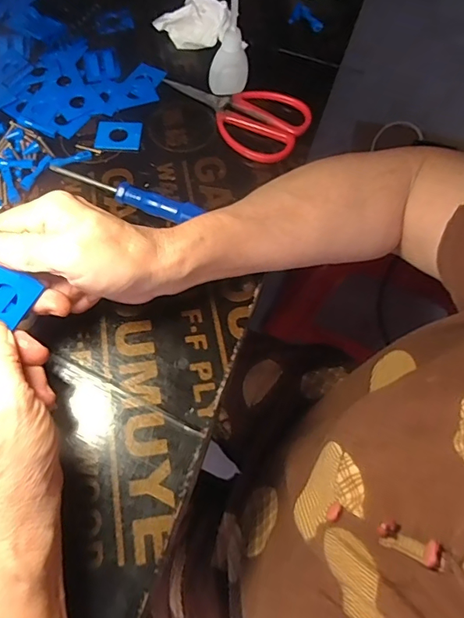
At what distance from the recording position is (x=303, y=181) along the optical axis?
1.114 ft

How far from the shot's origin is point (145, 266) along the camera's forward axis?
0.916 feet

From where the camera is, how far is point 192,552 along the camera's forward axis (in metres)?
0.51

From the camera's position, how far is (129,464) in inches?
12.04

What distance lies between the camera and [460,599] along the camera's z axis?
0.22 meters

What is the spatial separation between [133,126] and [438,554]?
36.7 centimetres

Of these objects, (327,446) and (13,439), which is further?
(327,446)

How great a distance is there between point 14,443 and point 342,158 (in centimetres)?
28.7

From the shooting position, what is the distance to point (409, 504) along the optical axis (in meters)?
0.27

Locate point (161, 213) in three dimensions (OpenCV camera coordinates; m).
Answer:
(-0.059, -0.079, 0.366)

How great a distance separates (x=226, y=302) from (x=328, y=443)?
0.12 m

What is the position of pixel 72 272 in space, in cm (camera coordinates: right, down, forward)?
(-9.2, -2.2, 25.9)

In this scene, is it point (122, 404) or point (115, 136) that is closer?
point (122, 404)

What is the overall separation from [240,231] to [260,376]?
269 millimetres

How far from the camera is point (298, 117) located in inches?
16.94

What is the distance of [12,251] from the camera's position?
26.0 centimetres

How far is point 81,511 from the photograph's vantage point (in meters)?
0.29

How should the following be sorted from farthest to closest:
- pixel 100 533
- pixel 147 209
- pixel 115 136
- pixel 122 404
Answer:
pixel 115 136
pixel 147 209
pixel 122 404
pixel 100 533

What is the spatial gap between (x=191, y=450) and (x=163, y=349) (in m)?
0.07

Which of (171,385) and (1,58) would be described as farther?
(1,58)

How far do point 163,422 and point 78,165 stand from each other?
0.748 ft

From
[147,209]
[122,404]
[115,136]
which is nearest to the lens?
[122,404]

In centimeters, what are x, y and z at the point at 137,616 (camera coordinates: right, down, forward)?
(-5.5, 16.4, 28.0)
